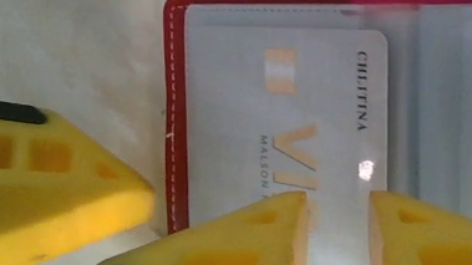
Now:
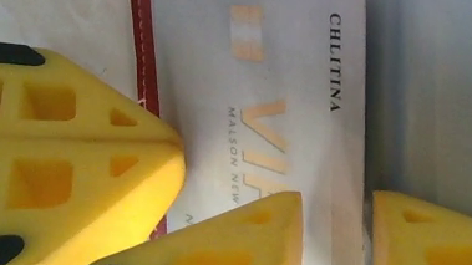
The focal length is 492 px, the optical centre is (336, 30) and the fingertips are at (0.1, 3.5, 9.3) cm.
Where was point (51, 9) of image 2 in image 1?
[104, 55]
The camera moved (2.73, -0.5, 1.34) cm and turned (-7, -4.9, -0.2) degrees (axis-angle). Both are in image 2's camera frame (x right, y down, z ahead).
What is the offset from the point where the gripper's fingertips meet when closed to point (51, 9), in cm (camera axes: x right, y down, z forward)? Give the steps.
In image 1: (104, 55)
Lens distortion: small
With the camera's turn undone = (104, 55) rotated by (7, 4.9, 0.2) degrees = (153, -6)
Parallax in x = 153 - 51 = 102 px
Pixels from centre = 153 - 336 = -183 px
Depth = (focal length * move right - pixels from centre * move ahead) / parallax = (492 * 2.73 - (-183) * 1.34) / 102 = (1343.16 - (-245.22)) / 102 = 1588.38 / 102 = 15.6 cm
Right of the camera = (x - centre x) * depth / focal length = (51 - 336) * 15.6 / 492 = -9.0 cm
Down from the camera = (y - centre y) * depth / focal length = (9 - 30) * 15.6 / 492 = -0.7 cm
From the fingertips = (right, down, depth) - fingertips = (-9.0, -0.7, 15.6) - (0.1, 3.5, 9.3) = (-9.1, -4.2, 6.3) cm
Between the fingers? no
